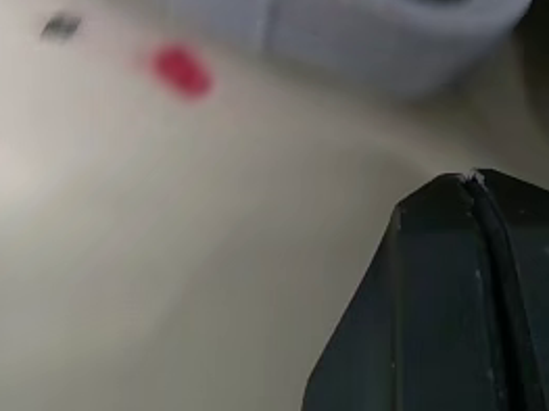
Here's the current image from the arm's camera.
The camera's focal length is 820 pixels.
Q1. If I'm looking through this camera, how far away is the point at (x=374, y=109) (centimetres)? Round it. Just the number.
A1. 10

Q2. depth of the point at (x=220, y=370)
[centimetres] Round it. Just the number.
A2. 9

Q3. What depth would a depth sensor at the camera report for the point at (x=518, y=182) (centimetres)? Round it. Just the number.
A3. 9

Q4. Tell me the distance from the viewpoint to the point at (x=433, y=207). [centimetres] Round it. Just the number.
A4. 9

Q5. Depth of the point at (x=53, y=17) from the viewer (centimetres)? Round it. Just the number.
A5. 10

